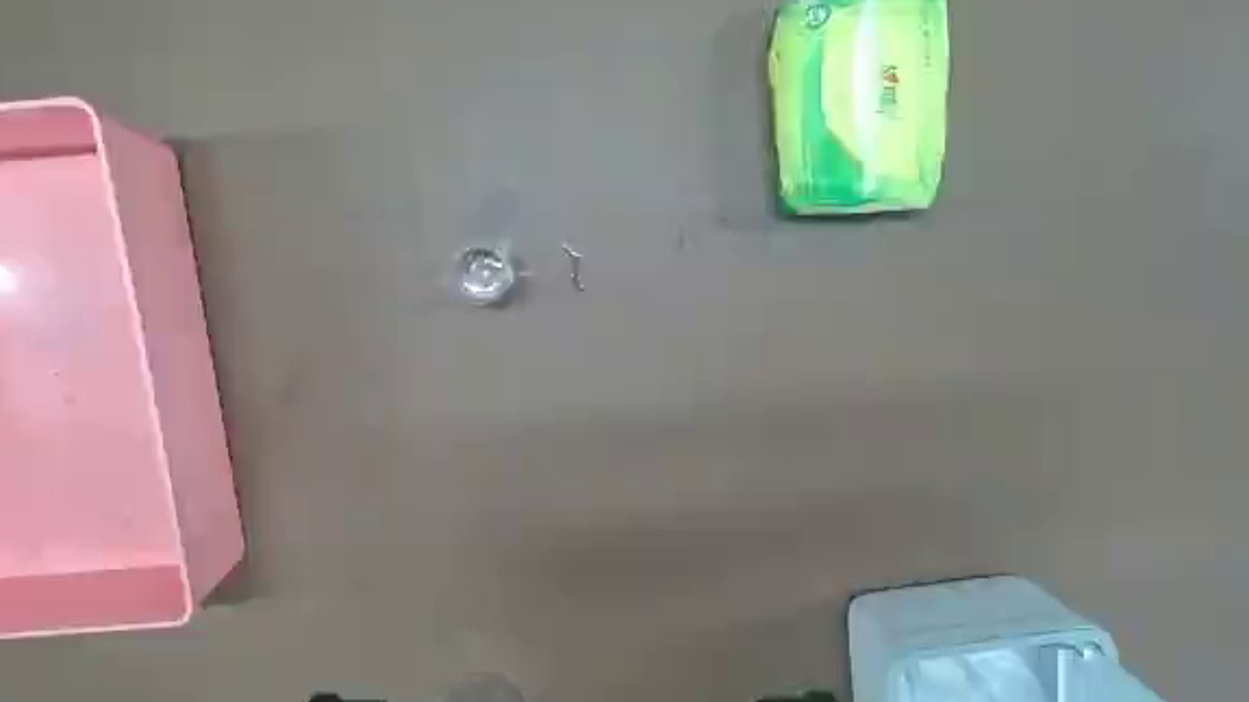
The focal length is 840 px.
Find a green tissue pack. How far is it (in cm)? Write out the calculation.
Pixel: (861, 96)
Edge pixels: (770, 100), (948, 92)
Size in the image = √((948 - 770)² + (100 - 92)²) = 178 px
True size ≈ 11.0 cm
Depth = focal length × true size / size in the image = 840 × 11.0 / 178 = 51.9 cm
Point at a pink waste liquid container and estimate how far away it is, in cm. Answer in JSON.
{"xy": [66, 374], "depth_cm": 59.9}
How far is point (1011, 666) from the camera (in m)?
0.587
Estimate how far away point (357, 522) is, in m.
0.627
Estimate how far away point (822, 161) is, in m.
0.521
